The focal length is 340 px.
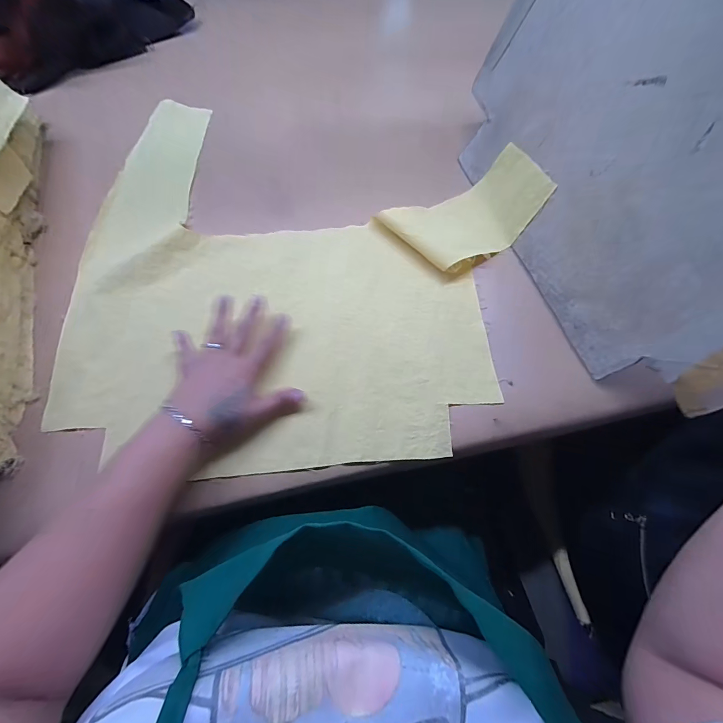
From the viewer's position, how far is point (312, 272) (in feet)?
1.303

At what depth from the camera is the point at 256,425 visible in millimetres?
327

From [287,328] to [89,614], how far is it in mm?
268

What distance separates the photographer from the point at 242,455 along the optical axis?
328 mm

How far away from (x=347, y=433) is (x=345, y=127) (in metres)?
0.458

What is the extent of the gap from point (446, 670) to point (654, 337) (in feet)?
1.021

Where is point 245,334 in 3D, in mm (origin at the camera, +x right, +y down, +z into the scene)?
(-120, -28, 353)

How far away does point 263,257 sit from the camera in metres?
0.402

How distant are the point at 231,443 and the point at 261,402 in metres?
0.048

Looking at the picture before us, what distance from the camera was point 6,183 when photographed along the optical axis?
380 millimetres

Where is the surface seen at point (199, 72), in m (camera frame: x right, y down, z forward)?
(-0.267, -0.476, 0.561)

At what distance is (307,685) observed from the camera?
0.159 metres

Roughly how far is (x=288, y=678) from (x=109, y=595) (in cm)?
16.8

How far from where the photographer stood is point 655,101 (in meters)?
0.275

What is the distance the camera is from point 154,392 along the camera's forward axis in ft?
1.187

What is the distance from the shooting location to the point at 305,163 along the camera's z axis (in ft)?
1.618

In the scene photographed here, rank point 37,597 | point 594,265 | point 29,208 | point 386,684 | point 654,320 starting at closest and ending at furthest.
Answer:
point 386,684
point 37,597
point 654,320
point 594,265
point 29,208

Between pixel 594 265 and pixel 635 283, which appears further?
pixel 594 265

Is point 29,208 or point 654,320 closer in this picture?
point 654,320

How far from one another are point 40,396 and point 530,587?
703 millimetres

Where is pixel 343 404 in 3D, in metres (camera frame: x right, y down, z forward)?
(-0.019, 0.044, 0.351)

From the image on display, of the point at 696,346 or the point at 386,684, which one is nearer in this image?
the point at 386,684

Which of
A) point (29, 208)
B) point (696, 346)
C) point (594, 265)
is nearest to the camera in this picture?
point (696, 346)
